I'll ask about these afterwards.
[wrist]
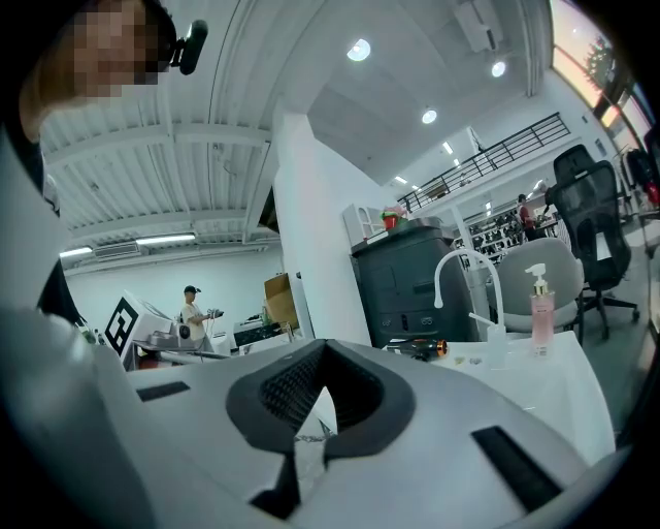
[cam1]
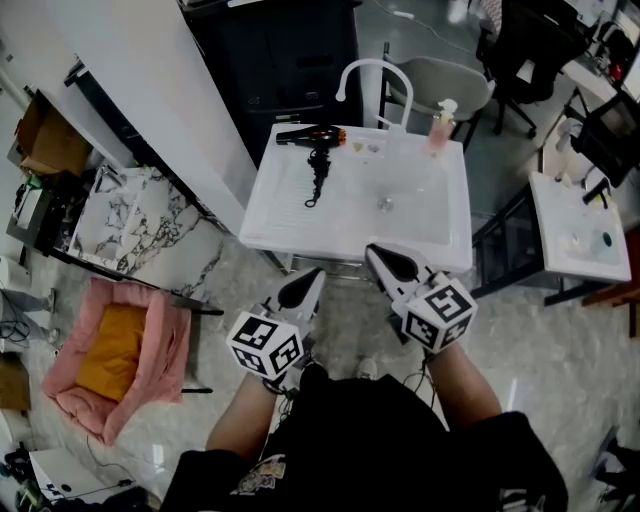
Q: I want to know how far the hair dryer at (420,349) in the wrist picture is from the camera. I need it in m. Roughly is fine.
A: I'd estimate 0.5 m.
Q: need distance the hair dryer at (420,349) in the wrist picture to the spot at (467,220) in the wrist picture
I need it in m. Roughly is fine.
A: Estimated: 5.7 m.
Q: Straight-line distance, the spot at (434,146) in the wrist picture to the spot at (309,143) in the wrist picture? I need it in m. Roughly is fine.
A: My estimate is 5.9 m.
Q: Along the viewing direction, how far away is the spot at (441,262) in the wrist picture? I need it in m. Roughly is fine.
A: Looks like 0.5 m.
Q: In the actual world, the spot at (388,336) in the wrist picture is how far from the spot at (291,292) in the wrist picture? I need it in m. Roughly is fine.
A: About 1.4 m.
